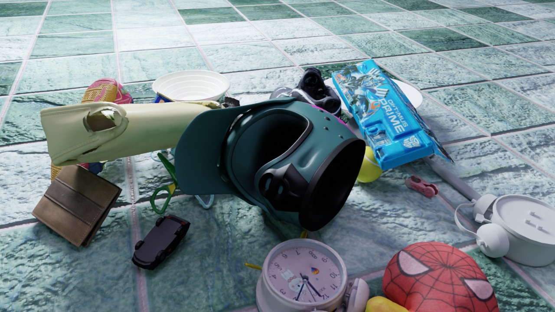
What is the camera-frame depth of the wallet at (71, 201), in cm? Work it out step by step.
Edge pixels: (97, 175), (59, 235)
Actual span across the line of sight ~ 10.5 cm
Apparent span = sqrt((97 - 59)**2 + (235 - 175)**2) = 71 px
Focal length ~ 400 px
Distance from the camera = focal length * actual span / apparent span = 400 * 10.5 / 71 = 59.2 cm
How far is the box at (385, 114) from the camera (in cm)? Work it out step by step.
Edge pixels: (332, 73), (452, 161)
Actual span across the line of sight ~ 27.4 cm
Apparent span = sqrt((452 - 332)**2 + (161 - 73)**2) = 149 px
Distance from the camera = focal length * actual span / apparent span = 400 * 27.4 / 149 = 73.6 cm
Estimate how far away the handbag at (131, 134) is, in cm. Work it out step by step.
Edge pixels: (43, 128), (222, 107)
Actual span across the line of sight ~ 27.1 cm
Apparent span = sqrt((222 - 43)**2 + (128 - 107)**2) = 180 px
Distance from the camera = focal length * actual span / apparent span = 400 * 27.1 / 180 = 60.2 cm
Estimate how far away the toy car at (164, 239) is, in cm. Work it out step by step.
Edge pixels: (180, 218), (138, 266)
Actual span across the line of sight ~ 9.0 cm
Apparent span = sqrt((180 - 138)**2 + (266 - 218)**2) = 64 px
Distance from the camera = focal length * actual span / apparent span = 400 * 9.0 / 64 = 56.2 cm
